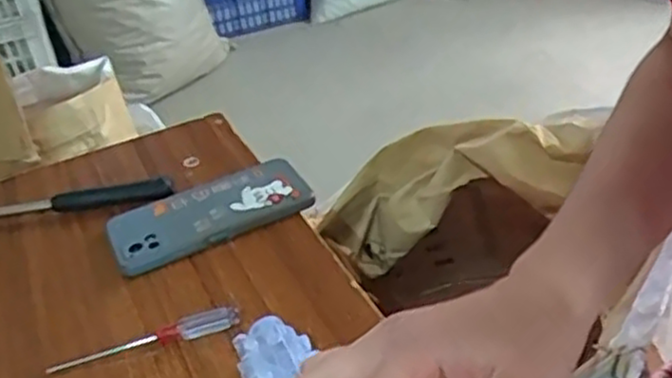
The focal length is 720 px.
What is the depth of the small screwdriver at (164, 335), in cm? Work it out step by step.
Opposite edges: (45, 369), (238, 314)
True size parallel to the image plane ≈ 13.6 cm
Size in the image = √((238 − 45)² + (369 − 314)²) = 201 px
Depth = focal length × true size / size in the image = 720 × 13.6 / 201 = 48.7 cm
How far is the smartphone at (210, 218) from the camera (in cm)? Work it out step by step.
Opposite edges: (113, 251), (301, 178)
True size parallel to the image plane ≈ 16.7 cm
Size in the image = √((301 − 113)² + (251 − 178)²) = 202 px
Depth = focal length × true size / size in the image = 720 × 16.7 / 202 = 59.5 cm
